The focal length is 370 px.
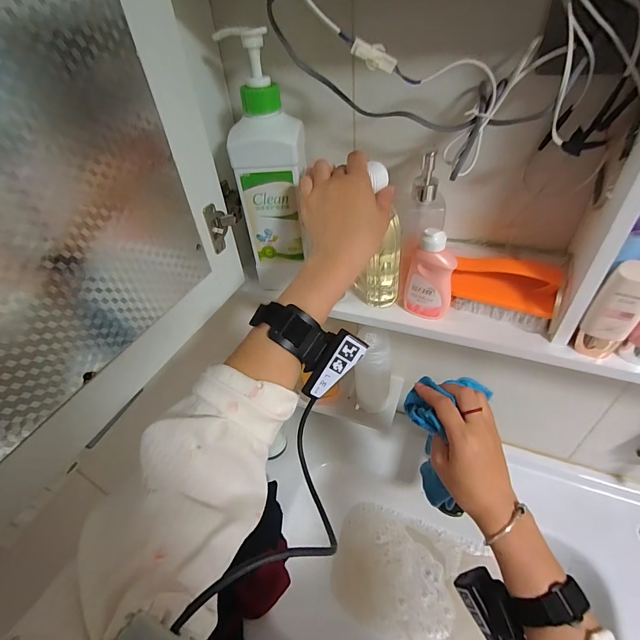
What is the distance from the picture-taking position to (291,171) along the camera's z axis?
0.401 metres

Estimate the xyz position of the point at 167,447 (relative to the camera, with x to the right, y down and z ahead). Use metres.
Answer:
(-0.111, 0.092, 0.266)

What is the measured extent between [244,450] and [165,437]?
61 mm

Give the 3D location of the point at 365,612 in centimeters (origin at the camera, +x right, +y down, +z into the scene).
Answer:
(7.8, 50.6, 63.5)

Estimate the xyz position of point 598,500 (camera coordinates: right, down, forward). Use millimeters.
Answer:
(493, 319, 649)

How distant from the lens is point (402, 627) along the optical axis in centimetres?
61.4

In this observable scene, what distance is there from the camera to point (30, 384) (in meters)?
0.297

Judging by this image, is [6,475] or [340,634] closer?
[6,475]

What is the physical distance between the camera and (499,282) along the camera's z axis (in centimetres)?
43.2

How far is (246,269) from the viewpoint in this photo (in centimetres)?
54.0

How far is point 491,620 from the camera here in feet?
1.090

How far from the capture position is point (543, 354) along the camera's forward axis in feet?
1.394

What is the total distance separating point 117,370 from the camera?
1.207ft

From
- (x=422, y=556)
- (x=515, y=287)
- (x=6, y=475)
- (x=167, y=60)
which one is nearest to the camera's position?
(x=6, y=475)

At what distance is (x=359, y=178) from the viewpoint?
0.347 meters

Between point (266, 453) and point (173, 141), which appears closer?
point (266, 453)

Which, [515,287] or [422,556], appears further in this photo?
[422,556]

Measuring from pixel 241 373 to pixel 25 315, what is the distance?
0.169 metres

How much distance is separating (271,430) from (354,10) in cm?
40.9

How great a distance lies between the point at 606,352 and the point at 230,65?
54.1 cm

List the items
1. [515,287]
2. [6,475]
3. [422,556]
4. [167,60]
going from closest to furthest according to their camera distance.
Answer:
[6,475] → [167,60] → [515,287] → [422,556]

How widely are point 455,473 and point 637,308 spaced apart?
0.756 feet

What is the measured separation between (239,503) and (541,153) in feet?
1.418
